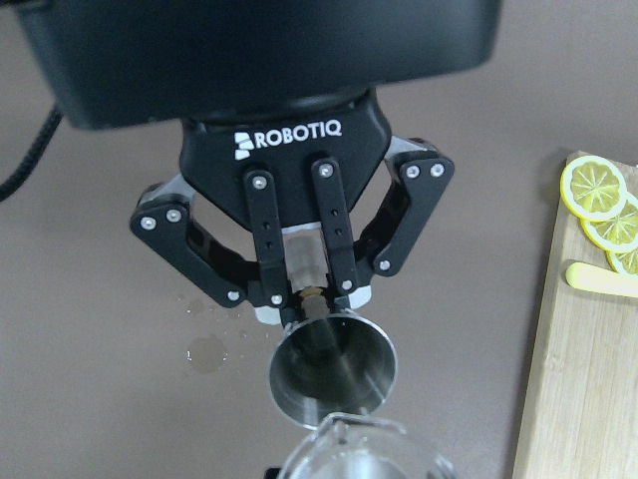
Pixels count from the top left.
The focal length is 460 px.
Is the breadth of the metal cup at (333,364) smaller than 0.1 m? Answer: yes
I'd like the distance from the camera to the metal cup at (333,364). (in meters) Digits only. Answer: 0.22
